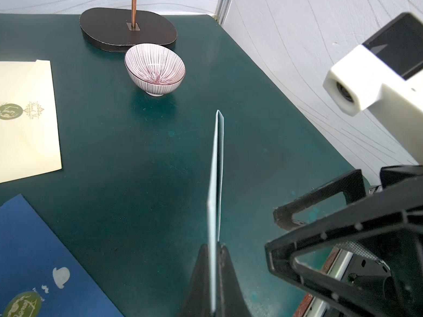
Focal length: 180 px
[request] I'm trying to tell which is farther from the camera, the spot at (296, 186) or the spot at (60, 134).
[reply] The spot at (296, 186)
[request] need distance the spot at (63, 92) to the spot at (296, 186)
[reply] 47.4 cm
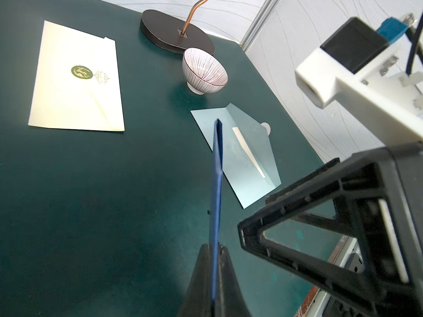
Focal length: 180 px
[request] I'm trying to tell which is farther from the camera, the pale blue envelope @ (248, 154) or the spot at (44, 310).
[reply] The pale blue envelope @ (248, 154)
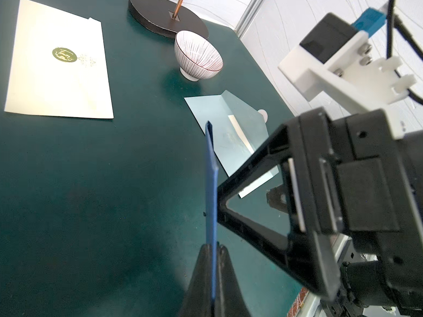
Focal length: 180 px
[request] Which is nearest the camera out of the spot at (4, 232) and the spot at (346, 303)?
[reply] The spot at (4, 232)
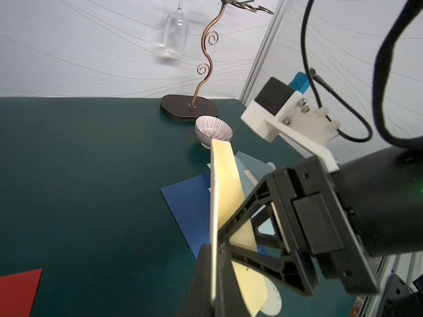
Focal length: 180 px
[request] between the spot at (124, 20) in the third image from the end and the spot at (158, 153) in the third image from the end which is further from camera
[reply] The spot at (124, 20) in the third image from the end
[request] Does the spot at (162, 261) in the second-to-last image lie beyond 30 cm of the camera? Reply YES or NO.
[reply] NO
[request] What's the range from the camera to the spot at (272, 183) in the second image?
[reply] 40.1 cm
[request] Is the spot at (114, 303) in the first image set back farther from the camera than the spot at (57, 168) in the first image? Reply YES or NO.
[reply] NO
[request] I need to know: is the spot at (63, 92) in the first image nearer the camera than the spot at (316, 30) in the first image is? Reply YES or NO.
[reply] YES
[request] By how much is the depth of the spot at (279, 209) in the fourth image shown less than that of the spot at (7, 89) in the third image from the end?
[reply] 10.4 cm
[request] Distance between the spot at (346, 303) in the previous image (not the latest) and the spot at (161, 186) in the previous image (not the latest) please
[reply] 35.9 cm
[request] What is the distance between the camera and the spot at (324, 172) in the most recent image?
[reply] 12.0 cm
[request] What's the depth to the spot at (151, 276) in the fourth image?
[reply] 27.2 cm
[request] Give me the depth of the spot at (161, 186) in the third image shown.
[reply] 26.0 cm
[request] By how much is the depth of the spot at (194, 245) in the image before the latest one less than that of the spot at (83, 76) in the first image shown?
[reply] 10.6 cm
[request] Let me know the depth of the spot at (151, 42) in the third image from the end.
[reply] 44.5 cm
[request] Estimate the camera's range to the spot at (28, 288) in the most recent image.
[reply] 22.6 cm
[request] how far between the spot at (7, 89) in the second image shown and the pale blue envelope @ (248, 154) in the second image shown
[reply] 39.3 cm
